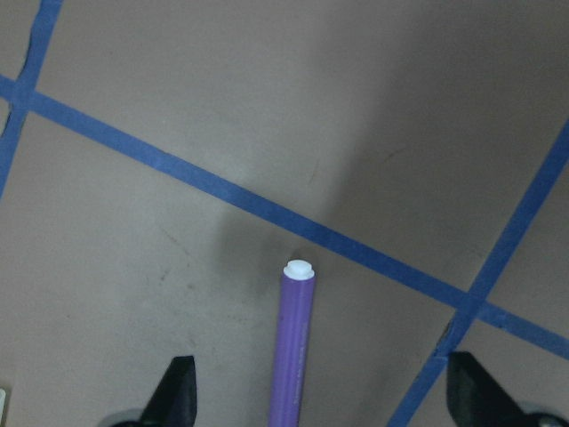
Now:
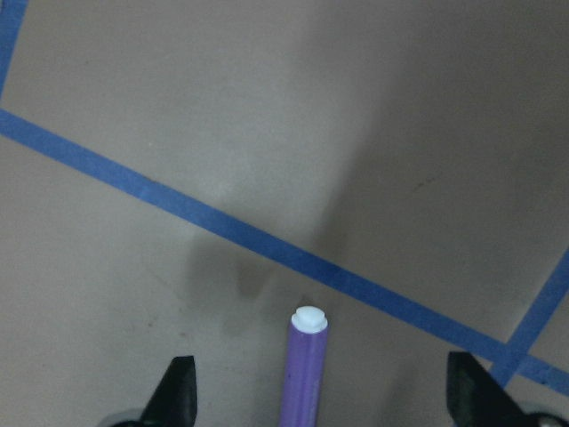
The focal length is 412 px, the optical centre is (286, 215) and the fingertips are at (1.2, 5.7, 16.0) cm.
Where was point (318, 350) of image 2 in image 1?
[307, 296]
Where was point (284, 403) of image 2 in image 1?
[278, 344]
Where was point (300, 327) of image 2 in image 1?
[290, 276]
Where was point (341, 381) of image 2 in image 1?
[327, 324]
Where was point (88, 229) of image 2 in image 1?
[110, 194]
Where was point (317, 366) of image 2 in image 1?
[306, 309]
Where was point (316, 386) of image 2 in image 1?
[305, 327]
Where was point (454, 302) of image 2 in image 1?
[422, 256]
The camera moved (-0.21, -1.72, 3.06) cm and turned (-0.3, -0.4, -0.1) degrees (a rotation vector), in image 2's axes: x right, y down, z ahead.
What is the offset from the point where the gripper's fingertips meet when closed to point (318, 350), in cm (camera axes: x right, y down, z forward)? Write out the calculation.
Same point in image 1: (307, 296)
Lens distortion: small
With the camera's turn undone = (307, 296) rotated by (0.3, 0.4, 0.1) degrees = (310, 294)
Disparity in y = 294 − 350 = -56 px
Pixels from centre = 294 − 215 = 79 px
Depth = (focal length × move down − pixels from centre × move ahead) ÷ disparity = (412 × (-1.72) − 79 × 3.06) ÷ (-56) = (-708.64 − 241.74) ÷ (-56) = -950.38 ÷ (-56) = 17.0 cm
Right of the camera = (x − centre x) × depth ÷ focal length = (318 − 286) × 17.0 ÷ 412 = 1.3 cm
Down from the camera = (y − centre y) × depth ÷ focal length = (350 − 215) × 17.0 ÷ 412 = 5.6 cm
From the fingertips = (right, down, depth) − fingertips = (1.3, 5.6, 17.0) − (1.2, 5.7, 16.0) = (0.1, -0.1, 1.0) cm
If I closed now, would that point be between the fingertips? maybe
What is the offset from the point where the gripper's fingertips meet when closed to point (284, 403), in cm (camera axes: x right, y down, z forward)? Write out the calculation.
Same point in image 1: (278, 344)
Lens distortion: small
With the camera's turn undone = (278, 344) rotated by (0.3, 0.4, 0.1) degrees = (281, 342)
Disparity in y = 342 − 403 = -61 px
Pixels from centre = 342 − 215 = 127 px
Depth = (focal length × move down − pixels from centre × move ahead) ÷ disparity = (412 × (-1.72) − 127 × 3.06) ÷ (-61) = (-708.64 − 388.62) ÷ (-61) = -1097.26 ÷ (-61) = 18.0 cm
Right of the camera = (x − centre x) × depth ÷ focal length = (284 − 286) × 18.0 ÷ 412 = -0.1 cm
Down from the camera = (y − centre y) × depth ÷ focal length = (403 − 215) × 18.0 ÷ 412 = 8.2 cm
From the fingertips = (right, down, depth) − fingertips = (-0.1, 8.2, 18.0) − (1.2, 5.7, 16.0) = (-1.3, 2.5, 2.0) cm
If I closed now, would that point be between the fingertips? no
